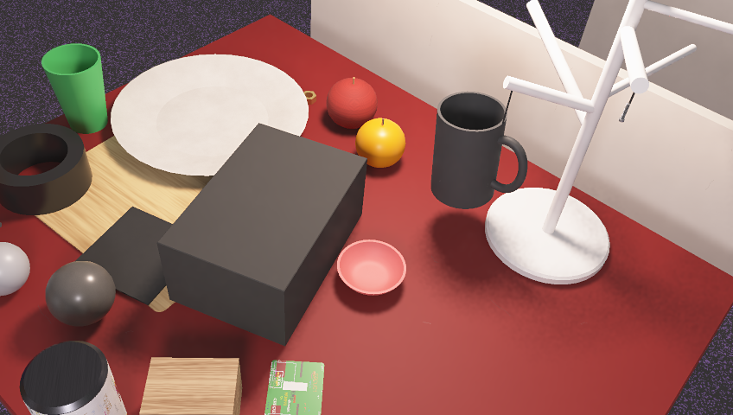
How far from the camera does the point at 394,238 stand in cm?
82.8

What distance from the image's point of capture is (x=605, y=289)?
79.7 cm

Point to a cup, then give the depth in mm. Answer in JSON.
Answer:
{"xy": [78, 87], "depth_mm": 855}

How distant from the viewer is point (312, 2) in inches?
48.90

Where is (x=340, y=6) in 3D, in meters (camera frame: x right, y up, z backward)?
(-0.046, 0.353, -1.200)

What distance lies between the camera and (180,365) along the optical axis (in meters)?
0.627

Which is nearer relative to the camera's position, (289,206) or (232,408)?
(232,408)

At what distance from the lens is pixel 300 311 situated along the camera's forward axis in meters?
0.720

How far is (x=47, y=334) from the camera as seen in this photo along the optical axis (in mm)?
702

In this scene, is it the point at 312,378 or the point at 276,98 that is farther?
the point at 276,98

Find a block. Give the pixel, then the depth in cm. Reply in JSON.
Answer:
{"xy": [193, 386], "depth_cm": 61.3}

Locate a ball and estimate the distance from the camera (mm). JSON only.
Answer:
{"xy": [79, 293], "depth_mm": 669}

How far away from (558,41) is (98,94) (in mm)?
631

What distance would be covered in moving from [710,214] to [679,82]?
2.799 ft

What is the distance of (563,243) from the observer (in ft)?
2.701

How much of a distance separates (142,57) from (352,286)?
6.065 ft

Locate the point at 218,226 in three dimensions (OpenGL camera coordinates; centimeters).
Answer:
(-15.0, -2.0, -69.0)

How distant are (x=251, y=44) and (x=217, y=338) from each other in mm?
550

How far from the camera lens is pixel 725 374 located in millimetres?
1618

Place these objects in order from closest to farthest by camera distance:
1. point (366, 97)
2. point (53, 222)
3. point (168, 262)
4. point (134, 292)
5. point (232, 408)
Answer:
1. point (232, 408)
2. point (168, 262)
3. point (134, 292)
4. point (53, 222)
5. point (366, 97)
